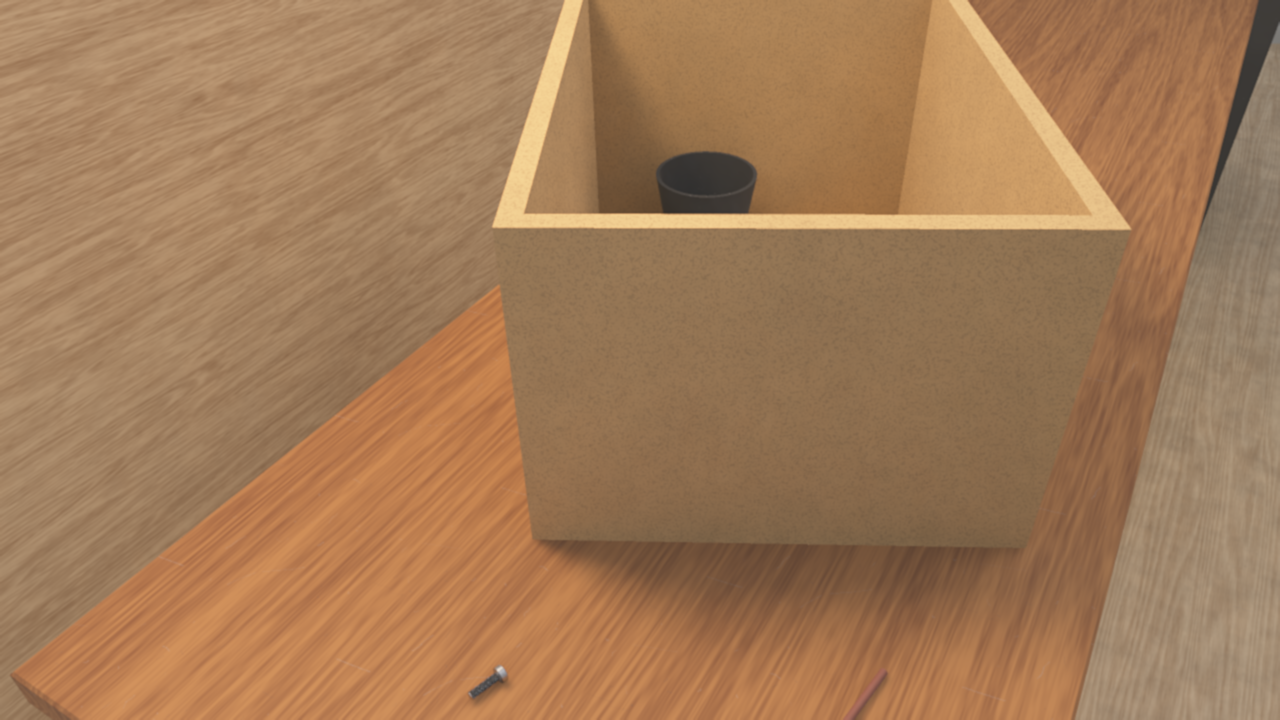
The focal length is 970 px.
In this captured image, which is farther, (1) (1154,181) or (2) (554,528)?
(1) (1154,181)

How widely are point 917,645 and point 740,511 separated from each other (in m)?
0.12

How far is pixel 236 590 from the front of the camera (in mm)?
572

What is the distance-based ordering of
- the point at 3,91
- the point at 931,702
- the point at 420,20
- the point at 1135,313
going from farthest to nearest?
1. the point at 420,20
2. the point at 1135,313
3. the point at 3,91
4. the point at 931,702

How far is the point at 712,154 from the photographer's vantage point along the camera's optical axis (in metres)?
0.84

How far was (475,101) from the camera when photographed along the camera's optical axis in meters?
1.05

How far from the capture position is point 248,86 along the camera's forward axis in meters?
0.80

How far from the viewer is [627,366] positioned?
513 mm

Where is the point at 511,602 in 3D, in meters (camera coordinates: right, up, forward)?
(-0.074, -0.140, 0.561)

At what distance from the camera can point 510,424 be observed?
68.5 centimetres

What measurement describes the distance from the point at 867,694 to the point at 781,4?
0.53 meters

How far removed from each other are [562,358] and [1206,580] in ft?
5.26

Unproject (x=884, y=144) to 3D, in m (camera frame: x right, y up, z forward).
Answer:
(0.213, 0.187, 0.843)

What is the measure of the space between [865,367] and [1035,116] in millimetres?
185

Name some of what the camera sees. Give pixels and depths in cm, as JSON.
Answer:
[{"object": "bolt", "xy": [488, 682], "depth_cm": 51.1}]

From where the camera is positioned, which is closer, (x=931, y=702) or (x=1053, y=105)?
(x=931, y=702)

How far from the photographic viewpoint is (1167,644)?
5.192ft

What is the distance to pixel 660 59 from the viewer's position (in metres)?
0.81
